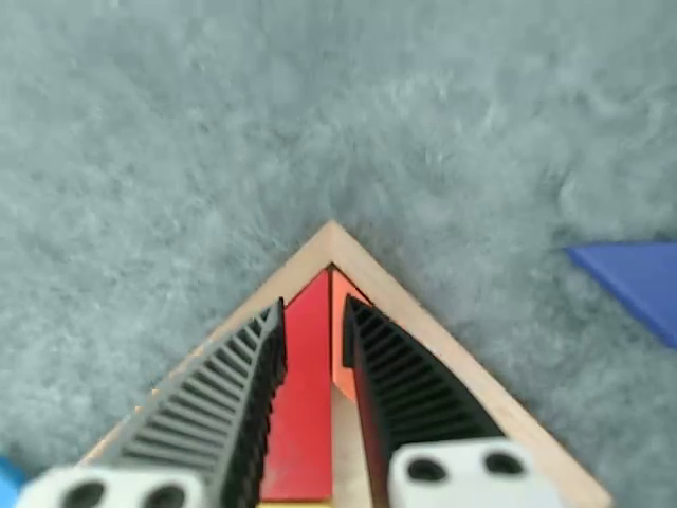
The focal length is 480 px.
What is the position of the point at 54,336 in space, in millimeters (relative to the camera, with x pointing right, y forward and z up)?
(-96, 168, -30)

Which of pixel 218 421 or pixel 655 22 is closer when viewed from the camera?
pixel 218 421

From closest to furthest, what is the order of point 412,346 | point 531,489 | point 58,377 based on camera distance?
point 531,489 < point 412,346 < point 58,377

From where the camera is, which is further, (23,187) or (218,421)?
(23,187)

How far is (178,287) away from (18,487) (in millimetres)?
80

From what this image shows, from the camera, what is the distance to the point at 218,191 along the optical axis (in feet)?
0.567

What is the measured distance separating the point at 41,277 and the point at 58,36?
0.299 ft

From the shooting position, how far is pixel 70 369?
0.168 metres

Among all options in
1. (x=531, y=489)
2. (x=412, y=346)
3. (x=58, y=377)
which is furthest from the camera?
(x=58, y=377)

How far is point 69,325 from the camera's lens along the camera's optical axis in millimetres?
168

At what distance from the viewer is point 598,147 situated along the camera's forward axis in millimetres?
185

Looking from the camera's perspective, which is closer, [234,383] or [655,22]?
[234,383]

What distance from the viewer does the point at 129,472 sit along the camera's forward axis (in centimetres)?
7.4

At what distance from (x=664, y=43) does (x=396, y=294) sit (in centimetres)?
14.5

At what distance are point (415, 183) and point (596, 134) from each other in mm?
72

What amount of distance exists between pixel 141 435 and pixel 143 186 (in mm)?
111

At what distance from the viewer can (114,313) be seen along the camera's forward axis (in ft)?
0.556

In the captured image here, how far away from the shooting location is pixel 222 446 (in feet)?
0.268

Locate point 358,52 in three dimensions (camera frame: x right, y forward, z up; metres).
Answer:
(0.011, 0.184, 0.075)

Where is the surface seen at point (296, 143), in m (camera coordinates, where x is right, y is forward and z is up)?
(-0.012, 0.178, 0.039)

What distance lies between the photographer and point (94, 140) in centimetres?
17.7

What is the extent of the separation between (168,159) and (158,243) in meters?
0.031

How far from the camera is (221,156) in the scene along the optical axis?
0.174m
